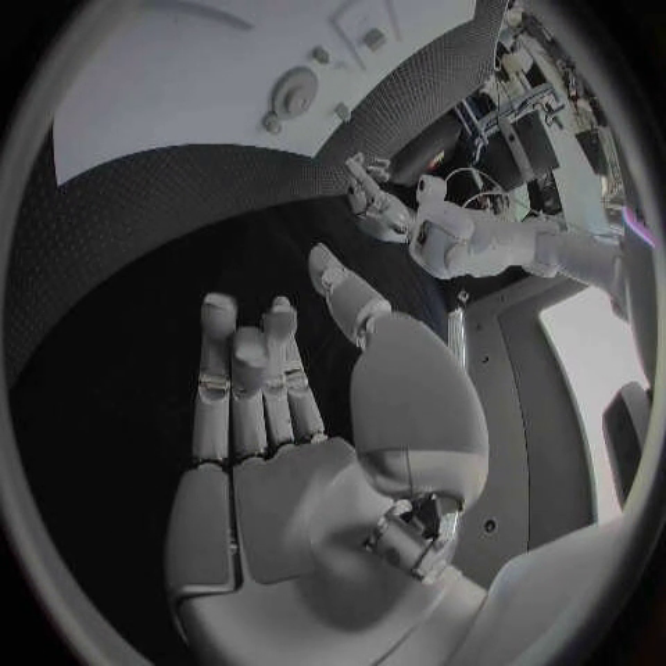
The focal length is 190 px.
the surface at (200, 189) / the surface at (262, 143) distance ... 10 cm.
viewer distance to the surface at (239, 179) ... 24 cm.
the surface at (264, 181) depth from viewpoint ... 29 cm.
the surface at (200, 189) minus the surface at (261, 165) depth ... -5 cm.
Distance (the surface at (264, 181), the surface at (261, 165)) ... 4 cm.
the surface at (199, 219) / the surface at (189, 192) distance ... 6 cm.
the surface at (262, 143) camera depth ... 20 cm.
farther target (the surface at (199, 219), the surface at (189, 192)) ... The surface at (199, 219).
